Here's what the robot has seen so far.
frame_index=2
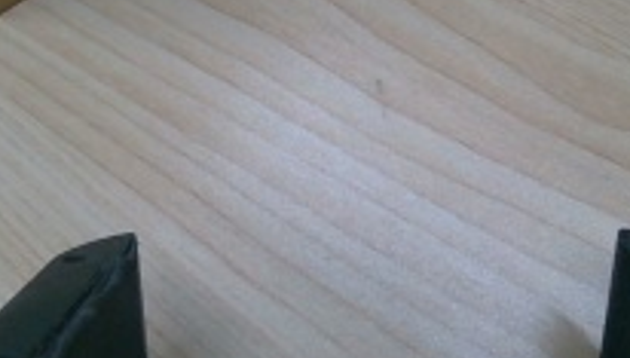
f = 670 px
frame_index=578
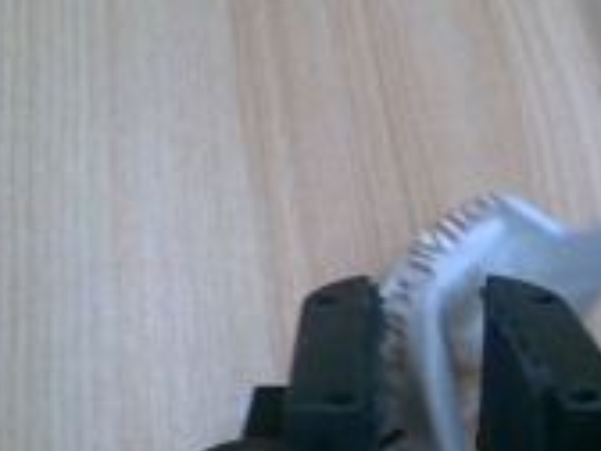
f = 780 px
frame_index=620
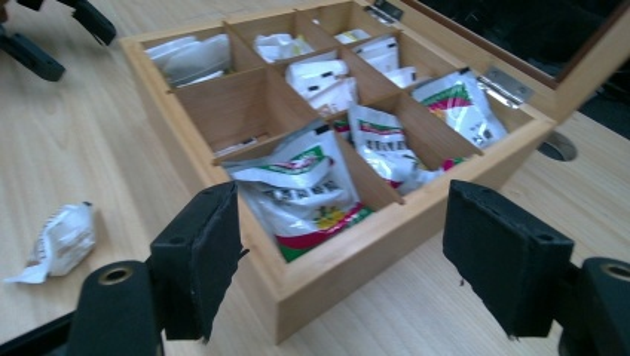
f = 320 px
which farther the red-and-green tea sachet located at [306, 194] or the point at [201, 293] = the red-and-green tea sachet located at [306, 194]
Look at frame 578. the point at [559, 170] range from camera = 14.2 cm
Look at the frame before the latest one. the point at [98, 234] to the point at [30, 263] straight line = 1.3 cm
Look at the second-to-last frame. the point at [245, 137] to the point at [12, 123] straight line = 4.7 cm
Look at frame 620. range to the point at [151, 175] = 25.2 cm
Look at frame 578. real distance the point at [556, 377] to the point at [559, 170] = 7.7 cm
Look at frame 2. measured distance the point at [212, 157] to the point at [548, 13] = 7.9 cm
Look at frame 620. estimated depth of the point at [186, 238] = 6.7 cm
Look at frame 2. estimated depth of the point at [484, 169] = 12.2 cm
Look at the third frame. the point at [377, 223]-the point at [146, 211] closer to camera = the point at [377, 223]
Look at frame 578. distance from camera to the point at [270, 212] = 14.4 cm
